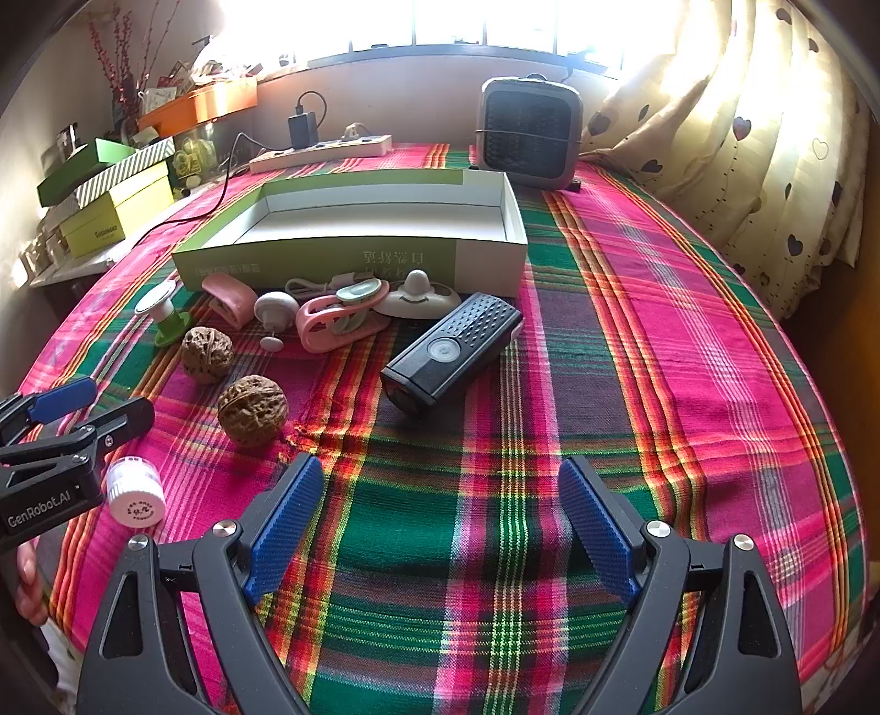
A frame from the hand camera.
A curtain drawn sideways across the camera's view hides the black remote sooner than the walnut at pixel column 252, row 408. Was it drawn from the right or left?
right
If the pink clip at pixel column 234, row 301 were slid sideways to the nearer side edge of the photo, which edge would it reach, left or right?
left
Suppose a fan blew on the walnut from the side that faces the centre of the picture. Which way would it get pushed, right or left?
left
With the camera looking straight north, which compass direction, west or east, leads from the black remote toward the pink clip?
west
